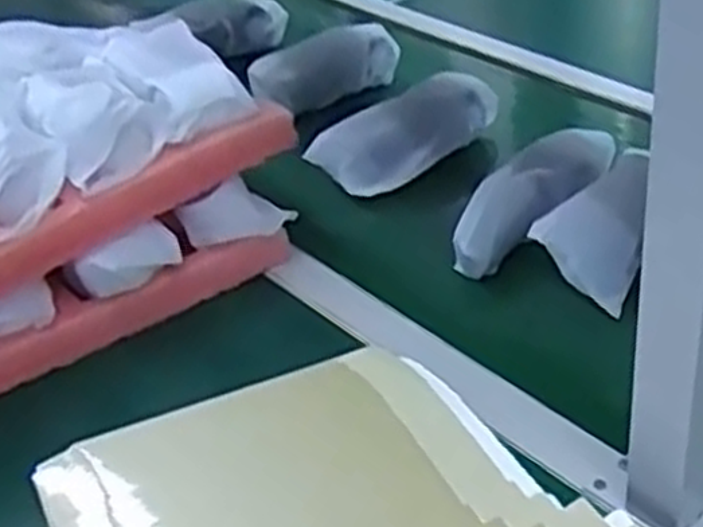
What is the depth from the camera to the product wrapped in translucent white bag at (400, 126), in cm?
90.9
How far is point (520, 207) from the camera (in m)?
0.780
